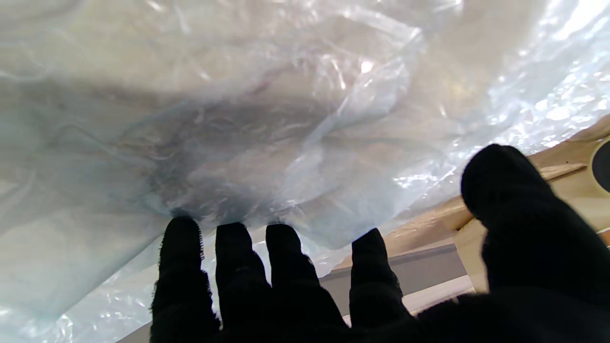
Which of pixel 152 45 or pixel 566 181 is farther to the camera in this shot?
pixel 566 181

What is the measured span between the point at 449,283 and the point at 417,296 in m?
0.132

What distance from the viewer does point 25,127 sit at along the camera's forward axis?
0.072 metres

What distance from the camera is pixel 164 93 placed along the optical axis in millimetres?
70

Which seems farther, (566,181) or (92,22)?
(566,181)

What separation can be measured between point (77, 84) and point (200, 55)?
1.27 inches

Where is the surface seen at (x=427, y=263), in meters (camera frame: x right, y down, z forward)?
(0.313, 0.235, 0.662)

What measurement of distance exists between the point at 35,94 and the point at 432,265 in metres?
0.768

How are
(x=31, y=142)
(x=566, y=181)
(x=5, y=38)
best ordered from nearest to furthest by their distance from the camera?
(x=5, y=38) → (x=31, y=142) → (x=566, y=181)

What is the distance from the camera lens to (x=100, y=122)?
7.6 cm

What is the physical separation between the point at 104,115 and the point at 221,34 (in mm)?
42

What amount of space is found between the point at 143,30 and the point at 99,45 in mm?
11

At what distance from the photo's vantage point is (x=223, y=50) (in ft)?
0.217

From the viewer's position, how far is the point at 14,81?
0.202ft

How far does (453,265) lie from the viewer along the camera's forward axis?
69.8cm

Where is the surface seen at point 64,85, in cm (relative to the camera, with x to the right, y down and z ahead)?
(-6.2, -2.2, 6.6)

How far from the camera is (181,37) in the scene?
0.064 m

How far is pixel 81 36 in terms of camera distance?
0.058 metres

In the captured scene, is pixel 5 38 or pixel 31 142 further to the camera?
pixel 31 142

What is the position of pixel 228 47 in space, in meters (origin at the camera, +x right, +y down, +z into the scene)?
(-0.019, -0.031, 0.066)

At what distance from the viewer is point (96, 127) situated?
0.246 ft

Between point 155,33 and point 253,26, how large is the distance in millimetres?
23

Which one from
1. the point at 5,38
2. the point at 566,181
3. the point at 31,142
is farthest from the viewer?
the point at 566,181
